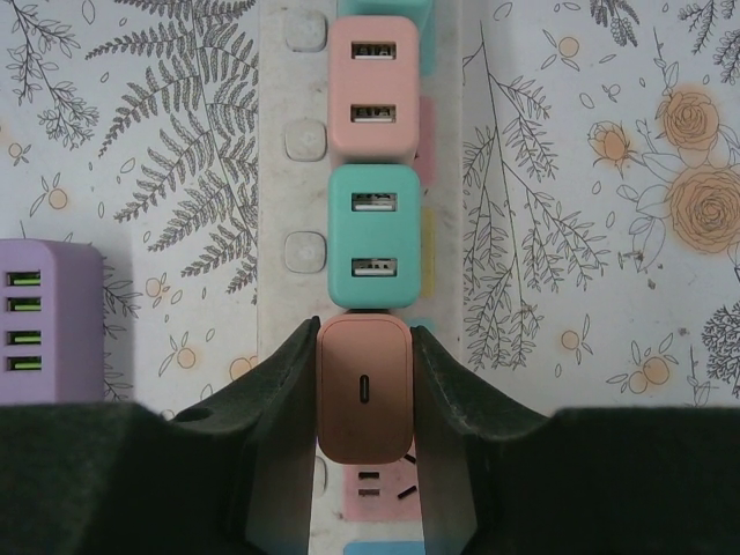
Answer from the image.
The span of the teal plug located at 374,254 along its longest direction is 0.039 m.
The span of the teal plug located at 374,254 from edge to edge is 0.025 m.
